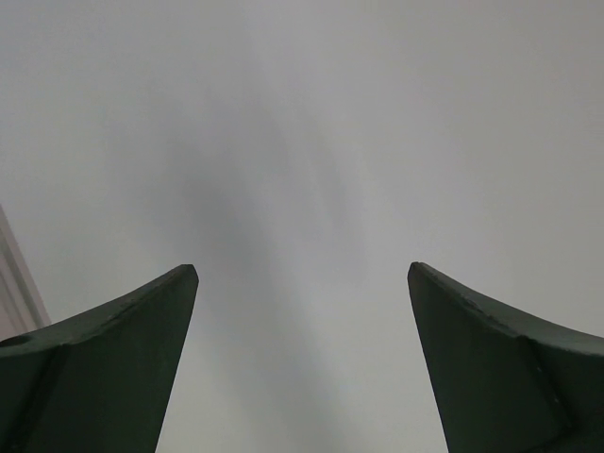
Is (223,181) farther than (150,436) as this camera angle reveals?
Yes

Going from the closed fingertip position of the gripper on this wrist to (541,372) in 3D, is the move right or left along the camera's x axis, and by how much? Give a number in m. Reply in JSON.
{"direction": "right", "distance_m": 0.045}

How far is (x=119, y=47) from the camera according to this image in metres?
0.317

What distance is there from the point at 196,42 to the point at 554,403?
34.1 cm

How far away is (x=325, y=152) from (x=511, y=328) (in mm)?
248

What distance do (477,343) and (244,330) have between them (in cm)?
26.1

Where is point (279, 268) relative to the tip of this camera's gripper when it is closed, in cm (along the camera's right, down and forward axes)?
(-2.0, 1.6, 17.1)

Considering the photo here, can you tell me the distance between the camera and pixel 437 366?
11.9cm

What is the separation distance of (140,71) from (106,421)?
31.1 cm

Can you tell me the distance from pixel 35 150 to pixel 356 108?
0.288m

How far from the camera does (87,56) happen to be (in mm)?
319

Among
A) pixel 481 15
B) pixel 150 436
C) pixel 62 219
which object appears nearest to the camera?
pixel 150 436

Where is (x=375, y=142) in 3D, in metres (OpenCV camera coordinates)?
(0.058, -0.072, 0.308)

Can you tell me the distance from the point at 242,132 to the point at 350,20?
0.129 m

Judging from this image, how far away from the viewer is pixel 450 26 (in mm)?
297

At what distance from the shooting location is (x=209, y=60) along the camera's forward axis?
12.30 inches

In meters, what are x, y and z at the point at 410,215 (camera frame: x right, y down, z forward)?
(0.088, -0.012, 0.310)

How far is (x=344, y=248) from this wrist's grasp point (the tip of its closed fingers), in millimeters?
170

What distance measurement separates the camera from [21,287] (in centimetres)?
34.9

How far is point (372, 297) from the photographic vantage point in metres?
0.317

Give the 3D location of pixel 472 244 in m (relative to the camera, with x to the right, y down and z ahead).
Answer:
(0.140, 0.013, 0.308)

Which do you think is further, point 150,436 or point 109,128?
point 109,128

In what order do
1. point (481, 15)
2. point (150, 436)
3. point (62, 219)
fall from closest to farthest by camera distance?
point (150, 436) < point (481, 15) < point (62, 219)

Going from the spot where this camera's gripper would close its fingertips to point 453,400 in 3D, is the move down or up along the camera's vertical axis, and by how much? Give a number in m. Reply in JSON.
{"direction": "down", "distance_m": 0.032}

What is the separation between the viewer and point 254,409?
331mm

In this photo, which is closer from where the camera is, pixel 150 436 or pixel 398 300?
pixel 150 436

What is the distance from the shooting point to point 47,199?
33.0 centimetres
